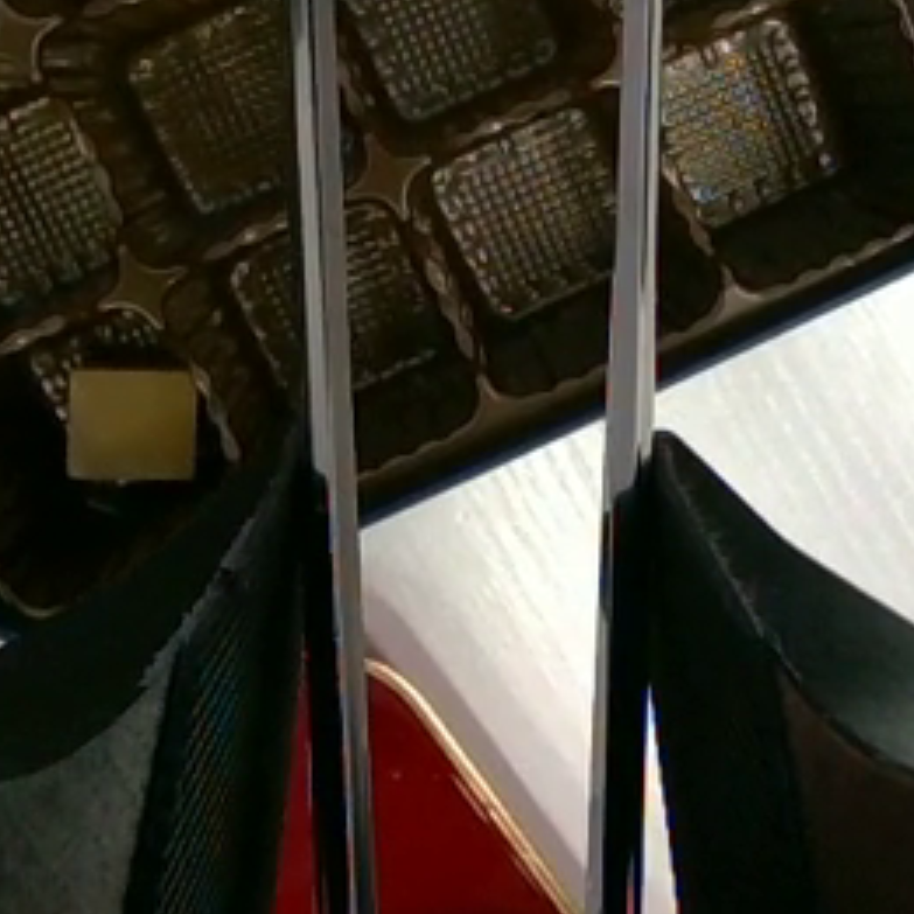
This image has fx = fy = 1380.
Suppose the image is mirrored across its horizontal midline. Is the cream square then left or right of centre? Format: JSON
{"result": "left"}
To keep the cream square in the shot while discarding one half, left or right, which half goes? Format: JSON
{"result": "right"}
